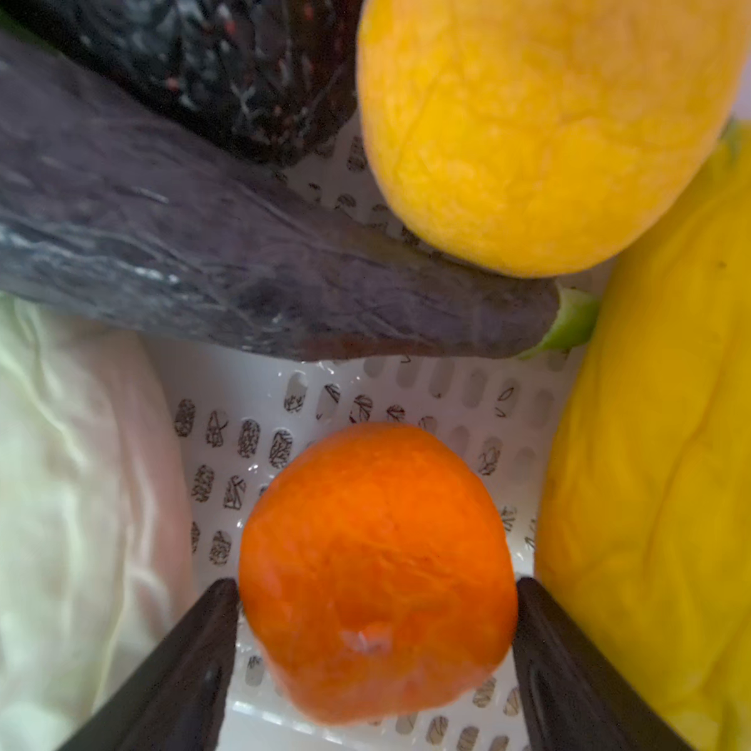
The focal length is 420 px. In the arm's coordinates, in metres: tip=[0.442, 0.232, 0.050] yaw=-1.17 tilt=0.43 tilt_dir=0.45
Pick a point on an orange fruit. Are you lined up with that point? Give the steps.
Orange fruit: pixel (377, 521)
Where the gripper would land: (370, 605)
Gap right in the image ≈ 0.002 m
Gap up in the image ≈ 0.024 m
Image right, in the arm's axes = (cos(yaw), sin(yaw)) = (cos(-1.17), sin(-1.17)) = (0.390, -0.921)
Image up, in the arm's axes = (-sin(yaw), cos(yaw)) = (0.921, 0.390)
Move = gap right · image right + gap up · image up = 0.002 · (0.390, -0.921) + 0.024 · (0.921, 0.390) = (0.023, 0.008) m
Goal = tip + move = (0.442, 0.232) + (0.023, 0.008) = (0.465, 0.240) m
Length of the move = √(0.023² + 0.008²) = 0.024 m
Lined up (within 0.02 m)? 0.024 ≥ 0.02, so no
